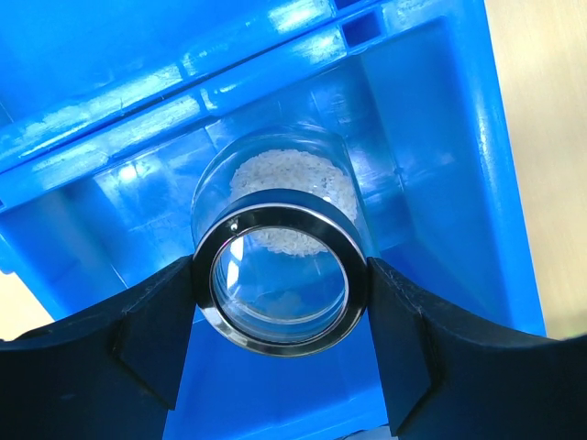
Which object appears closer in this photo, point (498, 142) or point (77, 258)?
point (498, 142)

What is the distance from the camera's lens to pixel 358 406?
0.520 feet

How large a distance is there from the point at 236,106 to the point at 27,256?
15.9 cm

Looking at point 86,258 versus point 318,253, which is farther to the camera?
point 86,258

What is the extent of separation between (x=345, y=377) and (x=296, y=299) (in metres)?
0.053

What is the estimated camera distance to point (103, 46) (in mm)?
198

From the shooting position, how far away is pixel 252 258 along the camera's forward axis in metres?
0.143

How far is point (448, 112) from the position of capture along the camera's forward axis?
128 mm

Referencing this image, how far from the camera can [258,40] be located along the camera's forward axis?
0.349ft

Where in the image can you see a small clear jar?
(280, 276)

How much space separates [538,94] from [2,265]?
332 mm

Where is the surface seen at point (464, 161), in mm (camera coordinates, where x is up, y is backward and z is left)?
(23, -131, -62)

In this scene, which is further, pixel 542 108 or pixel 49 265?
pixel 542 108

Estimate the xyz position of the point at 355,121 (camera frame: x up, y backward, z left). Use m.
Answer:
(0.063, -0.219, -0.036)

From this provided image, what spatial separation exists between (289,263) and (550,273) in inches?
9.50

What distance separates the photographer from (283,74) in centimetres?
11.0

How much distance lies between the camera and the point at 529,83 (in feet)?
0.736

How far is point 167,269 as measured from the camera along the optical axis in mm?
119
